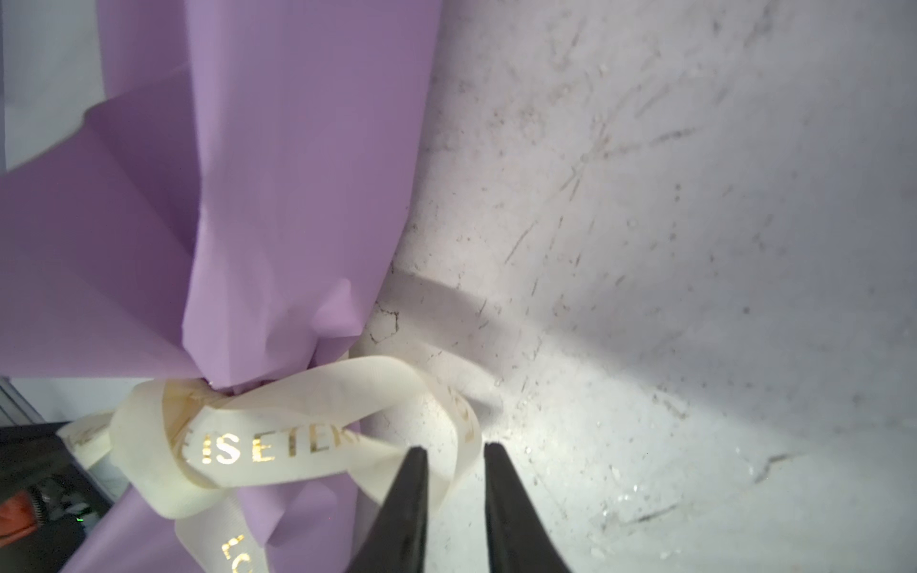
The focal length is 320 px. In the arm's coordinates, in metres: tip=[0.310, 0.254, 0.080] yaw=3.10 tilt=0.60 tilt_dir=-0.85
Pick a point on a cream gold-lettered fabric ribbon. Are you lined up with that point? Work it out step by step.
Cream gold-lettered fabric ribbon: pixel (192, 442)
Where the gripper would land if lowered vertically: (505, 386)
Error right in the picture: about -0.081 m
Error up in the picture: about -0.001 m
Picture right, in the arm's axes = (cos(yaw), sin(yaw)) = (cos(3.10), sin(3.10)) = (-0.999, 0.042)
Picture up, in the arm's axes = (-sin(yaw), cos(yaw)) = (-0.042, -0.999)
Move = error right * picture right + error up * picture up = -0.081 * (-0.999, 0.042) + (-0.001) * (-0.042, -0.999) = (0.081, -0.002) m
New position = tip + move = (0.310, 0.254) + (0.081, -0.002) = (0.391, 0.252) m
Length of the move = sqrt(0.081^2 + (-0.002)^2) = 0.081 m
Lined up (within 0.02 m)? 0.081 >= 0.02, so no
